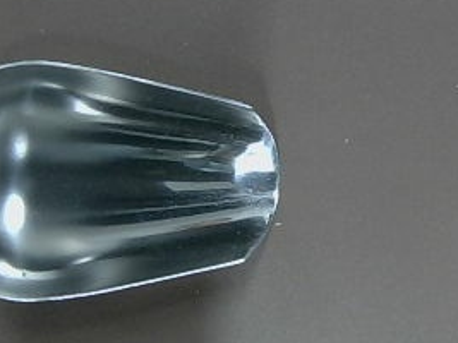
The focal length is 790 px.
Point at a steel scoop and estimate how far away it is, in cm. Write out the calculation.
Pixel: (54, 180)
Edge pixels: (36, 62), (36, 299)
Apparent span = 299 − 62 = 237 px
Physical span ≈ 9.7 cm
Distance = focal length × physical span ÷ apparent span = 790 × 9.7 ÷ 237 = 32.3 cm
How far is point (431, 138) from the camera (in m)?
0.366
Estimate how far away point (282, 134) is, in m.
0.365
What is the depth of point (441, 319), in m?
0.367
